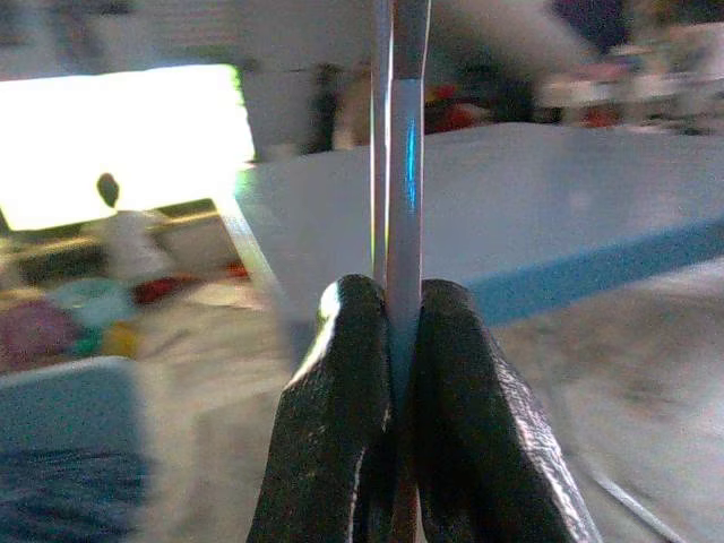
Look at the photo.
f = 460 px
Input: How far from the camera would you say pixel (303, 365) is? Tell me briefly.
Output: 6.9 centimeters or so.
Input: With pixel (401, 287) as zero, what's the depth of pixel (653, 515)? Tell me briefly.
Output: Roughly 81.9 centimeters farther from the camera.
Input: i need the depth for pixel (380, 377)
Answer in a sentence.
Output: The depth is 6.4 centimeters.
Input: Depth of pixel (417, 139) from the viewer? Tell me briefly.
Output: 7.6 centimeters or so.
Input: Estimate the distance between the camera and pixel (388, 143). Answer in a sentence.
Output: I'd say 7.9 centimeters.
